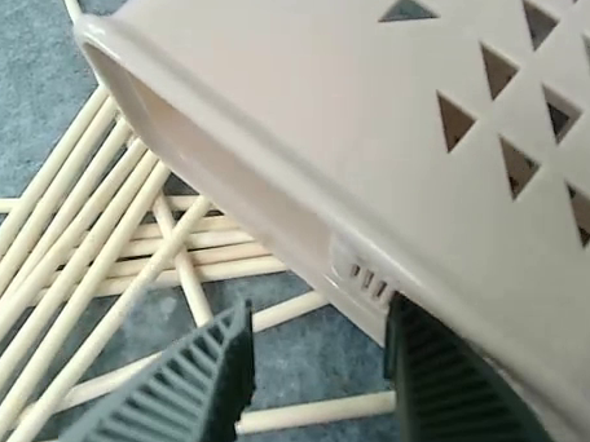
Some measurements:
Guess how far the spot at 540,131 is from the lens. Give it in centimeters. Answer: 12.1
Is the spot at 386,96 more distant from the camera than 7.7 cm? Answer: Yes.
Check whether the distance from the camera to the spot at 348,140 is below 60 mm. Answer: No.
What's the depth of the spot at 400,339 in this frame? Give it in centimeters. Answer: 11.1
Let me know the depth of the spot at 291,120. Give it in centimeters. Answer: 11.8
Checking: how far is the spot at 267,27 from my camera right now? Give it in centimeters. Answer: 12.6
